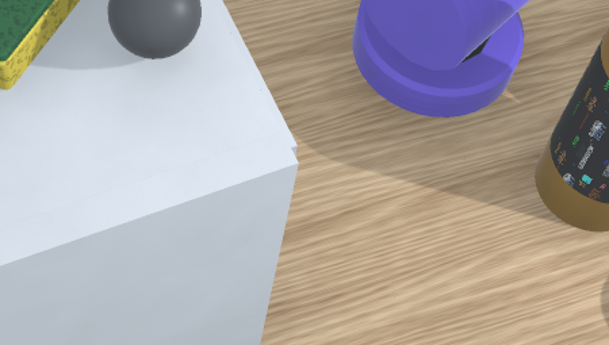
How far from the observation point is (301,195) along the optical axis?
87.7 cm

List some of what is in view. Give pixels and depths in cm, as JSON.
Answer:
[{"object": "ball", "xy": [154, 11], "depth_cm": 58.5}]

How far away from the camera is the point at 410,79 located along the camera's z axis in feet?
2.924

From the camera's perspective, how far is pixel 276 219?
0.645m

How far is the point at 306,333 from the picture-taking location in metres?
0.828

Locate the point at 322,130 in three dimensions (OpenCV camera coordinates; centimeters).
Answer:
(1.3, -3.0, 90.4)

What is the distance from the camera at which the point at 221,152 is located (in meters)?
0.599

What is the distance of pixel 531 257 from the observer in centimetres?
87.3

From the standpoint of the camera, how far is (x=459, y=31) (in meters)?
0.823

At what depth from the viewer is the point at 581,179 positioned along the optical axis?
84.3cm
